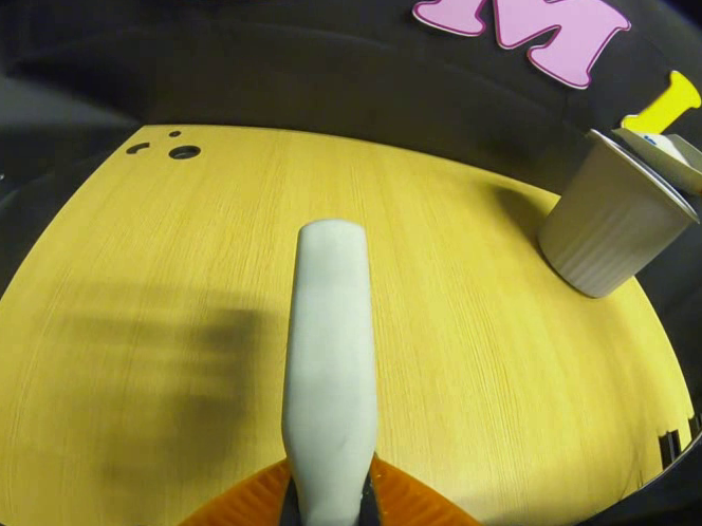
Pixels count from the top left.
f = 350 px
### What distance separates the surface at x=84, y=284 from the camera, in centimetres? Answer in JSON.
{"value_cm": 29.6}

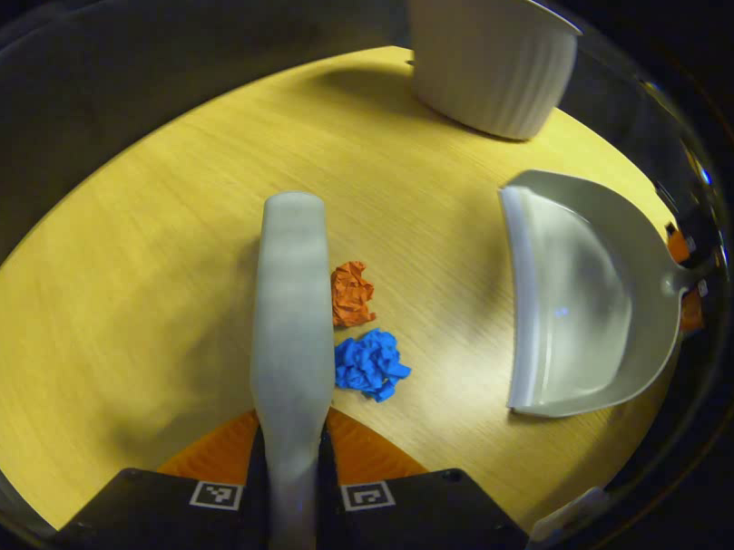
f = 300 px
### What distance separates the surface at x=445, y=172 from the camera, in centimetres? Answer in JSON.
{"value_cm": 24.8}

